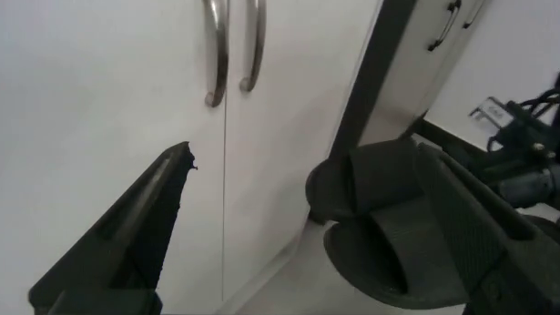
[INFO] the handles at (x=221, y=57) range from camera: 23 cm
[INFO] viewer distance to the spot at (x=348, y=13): 40 cm
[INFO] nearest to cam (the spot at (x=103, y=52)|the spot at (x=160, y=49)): the spot at (x=103, y=52)
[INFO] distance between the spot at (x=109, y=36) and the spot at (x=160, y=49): 3 cm
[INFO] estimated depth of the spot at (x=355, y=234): 35 cm
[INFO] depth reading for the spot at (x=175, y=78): 21 cm
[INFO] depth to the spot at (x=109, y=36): 16 cm
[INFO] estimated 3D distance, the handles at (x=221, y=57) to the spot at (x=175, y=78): 4 cm
